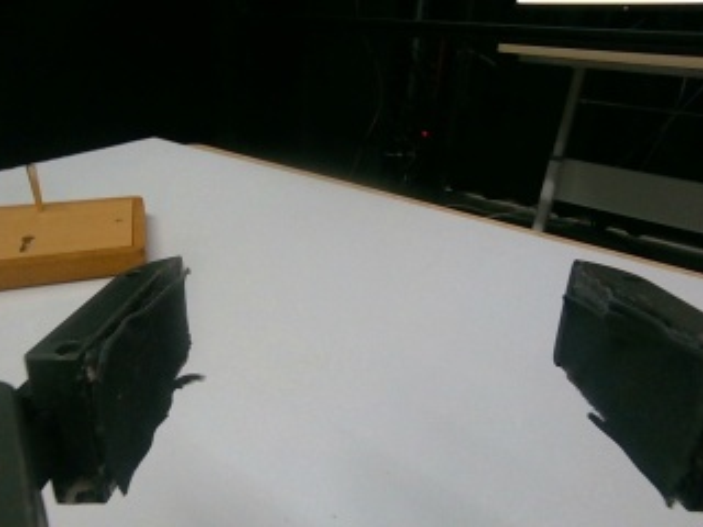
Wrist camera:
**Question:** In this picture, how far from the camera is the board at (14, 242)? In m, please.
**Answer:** 0.350 m.

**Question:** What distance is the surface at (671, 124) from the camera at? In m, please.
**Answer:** 1.660 m.

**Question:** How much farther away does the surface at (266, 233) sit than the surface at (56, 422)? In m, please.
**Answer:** 0.378 m.

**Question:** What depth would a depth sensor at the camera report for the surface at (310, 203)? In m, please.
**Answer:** 0.518 m.

